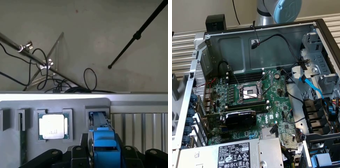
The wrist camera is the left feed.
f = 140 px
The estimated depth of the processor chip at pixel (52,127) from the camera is 9.5 inches.
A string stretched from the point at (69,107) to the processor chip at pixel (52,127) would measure 1.8 inches.
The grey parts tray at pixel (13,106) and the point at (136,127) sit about 9.3 inches from each other.
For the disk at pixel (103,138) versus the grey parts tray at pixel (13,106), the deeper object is the grey parts tray.
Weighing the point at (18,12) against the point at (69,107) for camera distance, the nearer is the point at (69,107).
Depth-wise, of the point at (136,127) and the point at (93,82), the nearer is the point at (136,127).
